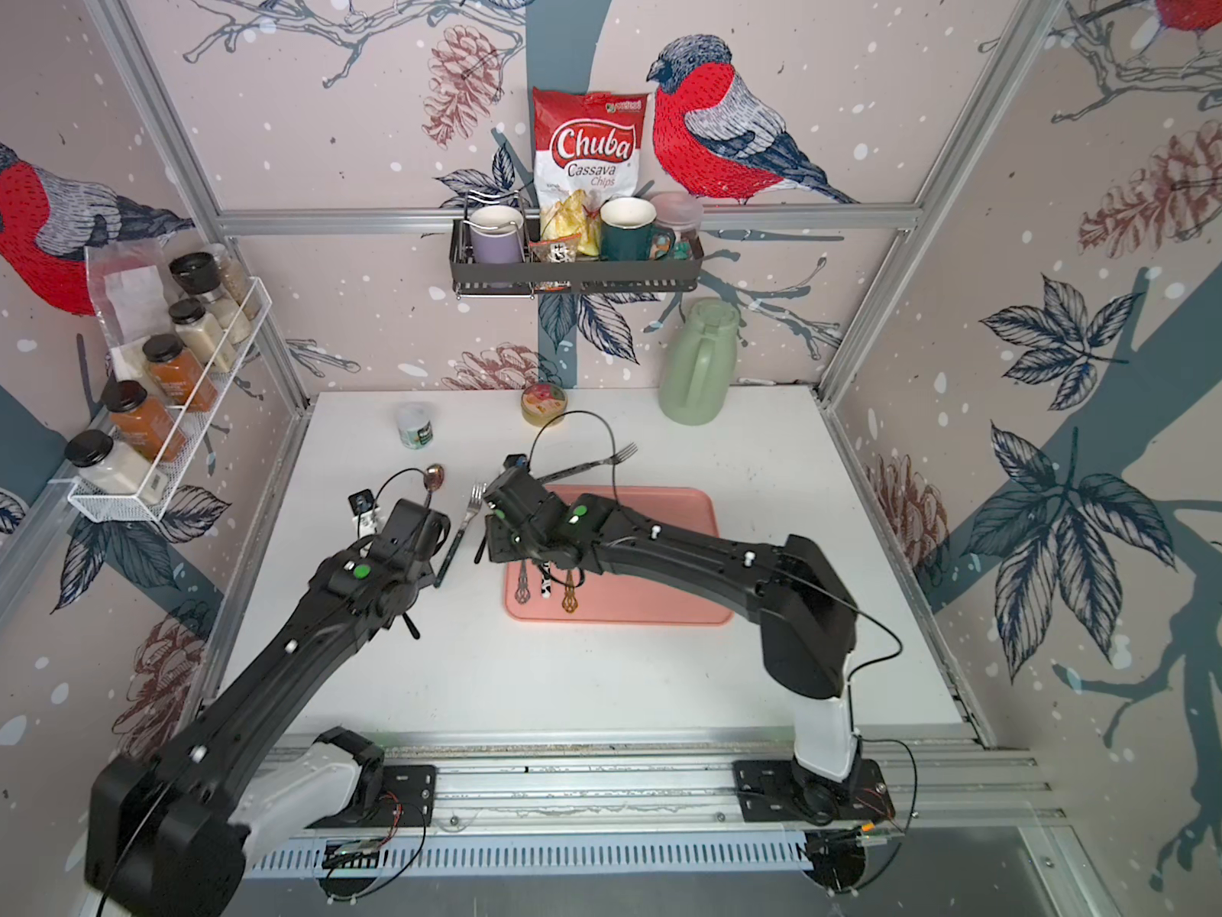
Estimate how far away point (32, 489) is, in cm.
63.0
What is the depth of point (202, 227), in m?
0.931
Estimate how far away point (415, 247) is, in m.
1.032
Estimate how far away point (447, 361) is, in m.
1.231
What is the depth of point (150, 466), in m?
0.651
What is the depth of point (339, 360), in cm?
120.8
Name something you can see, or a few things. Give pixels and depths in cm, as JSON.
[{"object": "clear acrylic spice rack", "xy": [127, 478], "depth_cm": 63.0}, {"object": "small white jar", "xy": [415, 421], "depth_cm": 111.2}, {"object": "red-orange spice jar", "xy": [179, 377], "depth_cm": 72.2}, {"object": "white spice jar front", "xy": [104, 464], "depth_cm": 60.8}, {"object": "large black-lid spice jar", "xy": [197, 273], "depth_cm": 79.6}, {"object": "green plastic jug", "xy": [695, 380], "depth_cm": 103.1}]
